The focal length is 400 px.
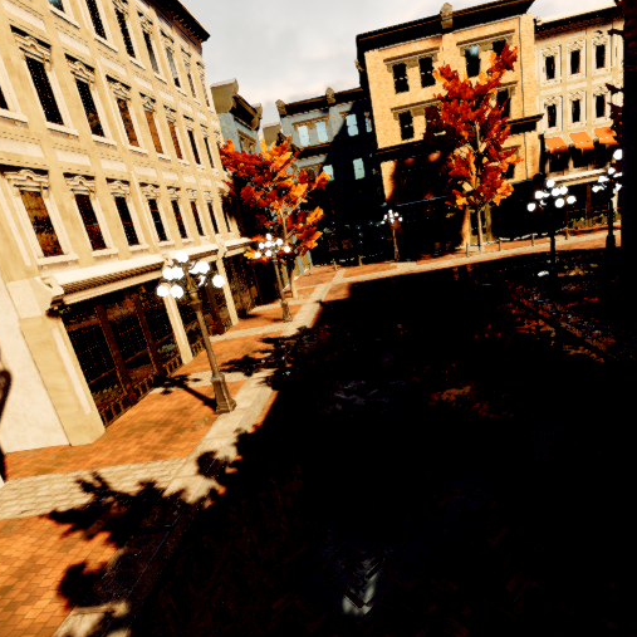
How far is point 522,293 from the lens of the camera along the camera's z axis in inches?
561

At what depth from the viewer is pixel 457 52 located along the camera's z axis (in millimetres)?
27652

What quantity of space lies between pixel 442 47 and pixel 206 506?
31538mm

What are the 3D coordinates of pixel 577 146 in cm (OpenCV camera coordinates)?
(1785, -1177, 2729)

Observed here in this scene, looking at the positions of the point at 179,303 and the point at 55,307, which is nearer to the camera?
the point at 55,307

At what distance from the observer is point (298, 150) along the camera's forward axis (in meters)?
40.6

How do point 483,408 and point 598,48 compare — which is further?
point 598,48

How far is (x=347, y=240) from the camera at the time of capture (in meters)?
42.8

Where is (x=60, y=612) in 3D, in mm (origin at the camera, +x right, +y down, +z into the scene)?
(-3022, 3475, 4743)

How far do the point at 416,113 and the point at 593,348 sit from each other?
25058mm

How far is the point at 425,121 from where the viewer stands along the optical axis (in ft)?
94.8

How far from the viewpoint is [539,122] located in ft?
92.3

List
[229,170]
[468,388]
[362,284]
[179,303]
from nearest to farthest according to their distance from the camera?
1. [468,388]
2. [179,303]
3. [229,170]
4. [362,284]

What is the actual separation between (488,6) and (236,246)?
23.0 metres

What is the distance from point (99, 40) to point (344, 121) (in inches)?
1208

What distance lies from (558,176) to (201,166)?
82.5 feet

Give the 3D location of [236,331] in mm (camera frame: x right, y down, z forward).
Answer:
(-3478, 598, 17609)

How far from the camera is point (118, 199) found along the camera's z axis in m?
12.3

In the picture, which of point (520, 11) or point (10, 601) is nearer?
point (10, 601)

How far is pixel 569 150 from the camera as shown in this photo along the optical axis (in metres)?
28.4

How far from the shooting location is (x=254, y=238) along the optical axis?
22595 mm

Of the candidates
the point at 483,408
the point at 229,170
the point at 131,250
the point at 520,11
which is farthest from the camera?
the point at 520,11

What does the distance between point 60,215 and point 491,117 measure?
76.5 feet
